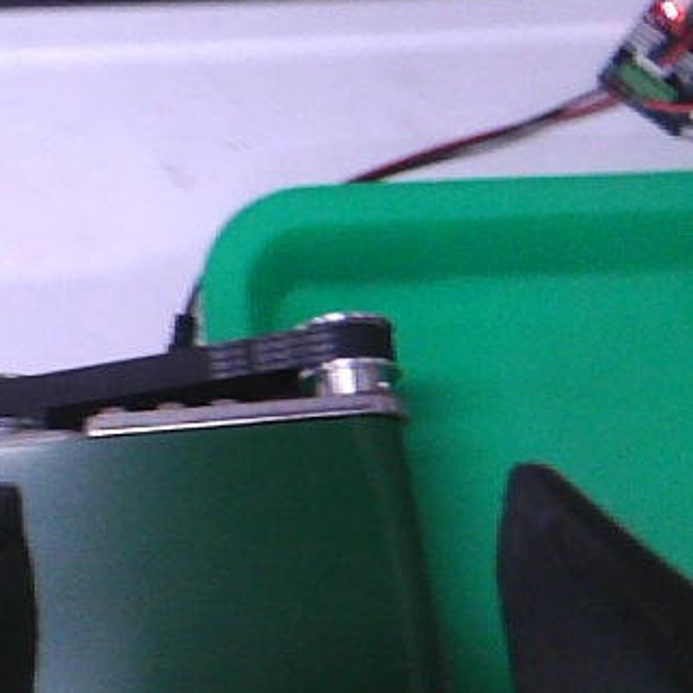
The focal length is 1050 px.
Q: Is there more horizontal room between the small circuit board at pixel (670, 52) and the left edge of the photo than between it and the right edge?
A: Yes.
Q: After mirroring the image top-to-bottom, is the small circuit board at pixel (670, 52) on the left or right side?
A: Right.
